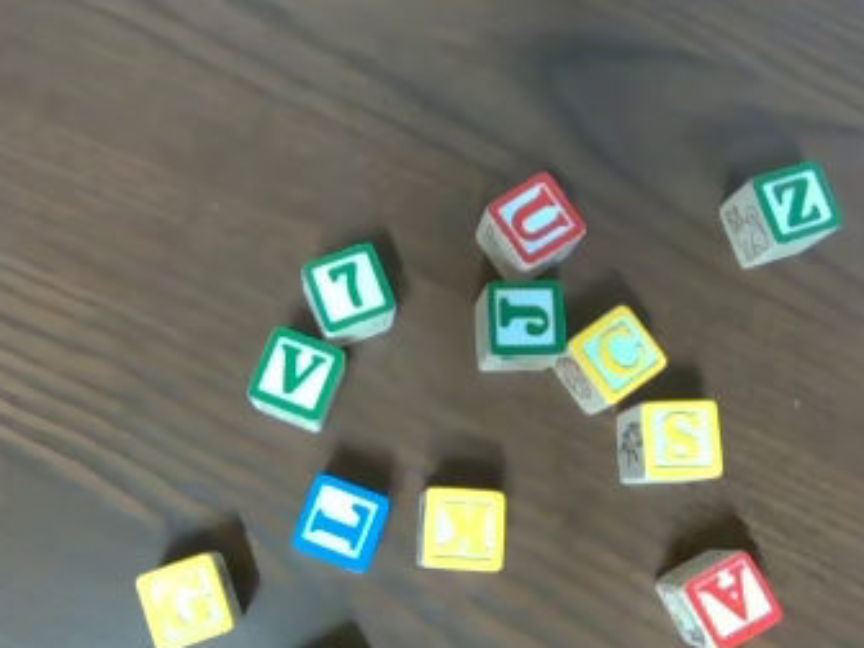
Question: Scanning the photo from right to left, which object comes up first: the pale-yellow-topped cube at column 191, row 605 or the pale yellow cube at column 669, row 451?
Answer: The pale yellow cube.

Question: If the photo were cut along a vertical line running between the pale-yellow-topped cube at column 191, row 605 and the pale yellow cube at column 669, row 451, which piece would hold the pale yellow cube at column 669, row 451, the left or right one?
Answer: Right.

